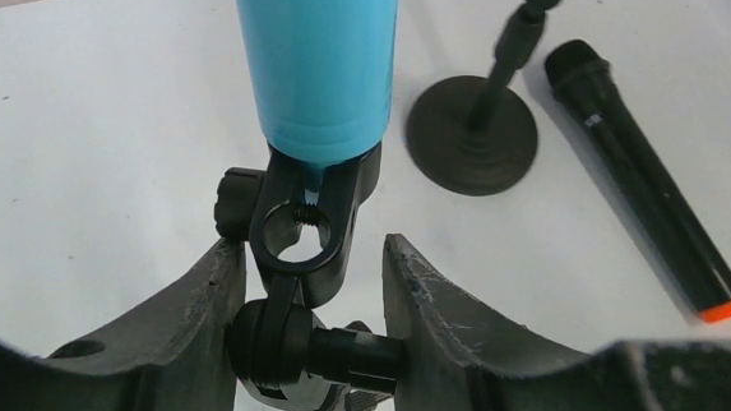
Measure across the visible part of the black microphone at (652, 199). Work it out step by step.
Actual size ≈ 23.7 cm
Edges: (560, 46), (724, 318)
Size in pixels = sqrt((724 - 560)^2 + (318 - 46)^2) = 318 px
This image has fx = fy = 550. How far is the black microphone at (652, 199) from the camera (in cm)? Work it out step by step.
Distance = focal length * actual size / size in pixels = 550 * 23.7 / 318 = 41.0 cm
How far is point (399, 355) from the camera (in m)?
0.11
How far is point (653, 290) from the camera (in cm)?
41.0
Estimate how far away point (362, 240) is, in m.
0.42
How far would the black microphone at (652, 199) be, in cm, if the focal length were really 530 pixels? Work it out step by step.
Distance = focal length * actual size / size in pixels = 530 * 23.7 / 318 = 39.5 cm
